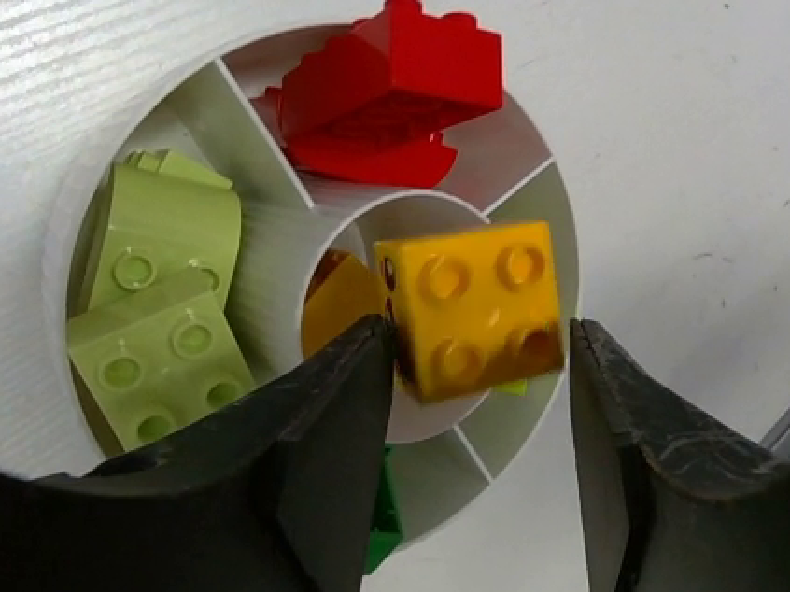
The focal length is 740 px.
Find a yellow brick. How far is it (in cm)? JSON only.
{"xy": [471, 297], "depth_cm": 14.0}
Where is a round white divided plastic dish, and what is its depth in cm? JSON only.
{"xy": [322, 213], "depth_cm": 17.6}
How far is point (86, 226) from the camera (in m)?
0.17
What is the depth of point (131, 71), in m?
0.24
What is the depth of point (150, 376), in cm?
16.3
